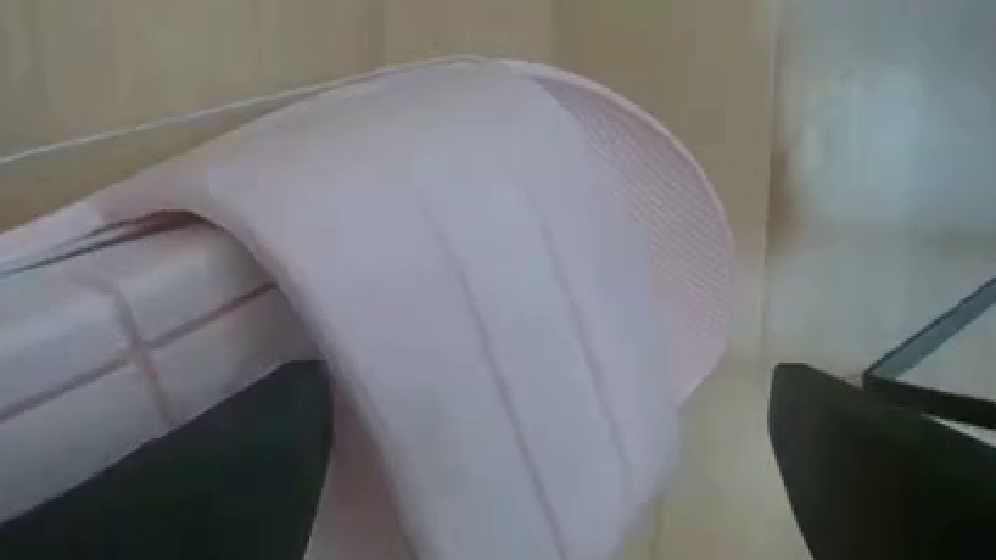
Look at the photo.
[request] How should the TCP move, along its own three axes, to reach the pink slide in cm? Round it.
[reply] 1 cm left; 2 cm up; 2 cm forward
